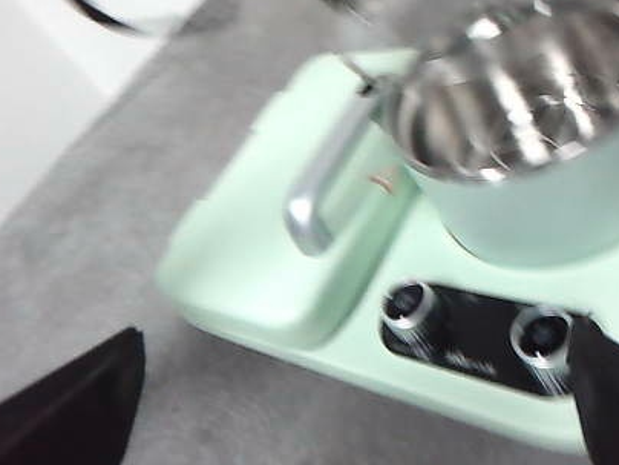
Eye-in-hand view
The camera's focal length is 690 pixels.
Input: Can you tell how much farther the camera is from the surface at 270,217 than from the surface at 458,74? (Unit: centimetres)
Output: 9.1 cm
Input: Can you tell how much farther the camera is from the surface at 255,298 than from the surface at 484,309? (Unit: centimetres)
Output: 6.4 cm
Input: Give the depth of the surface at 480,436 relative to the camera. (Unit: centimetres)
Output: 40.5 cm
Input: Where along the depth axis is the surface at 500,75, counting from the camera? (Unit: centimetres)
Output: 40.0 cm
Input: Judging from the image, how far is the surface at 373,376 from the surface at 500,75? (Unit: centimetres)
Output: 19.2 cm
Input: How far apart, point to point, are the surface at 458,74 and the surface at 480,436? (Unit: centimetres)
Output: 21.2 cm
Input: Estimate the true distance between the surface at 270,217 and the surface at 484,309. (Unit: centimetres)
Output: 17.2 cm
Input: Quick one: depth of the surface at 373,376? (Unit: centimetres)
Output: 40.6 cm
